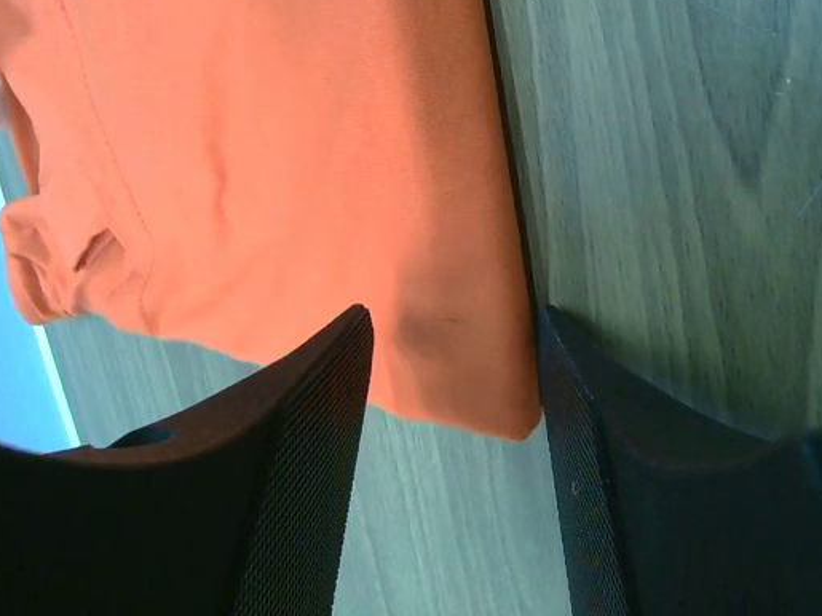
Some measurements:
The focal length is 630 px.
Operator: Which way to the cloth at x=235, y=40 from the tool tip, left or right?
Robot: left
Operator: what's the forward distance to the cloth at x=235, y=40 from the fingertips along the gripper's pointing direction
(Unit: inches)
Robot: 3.1
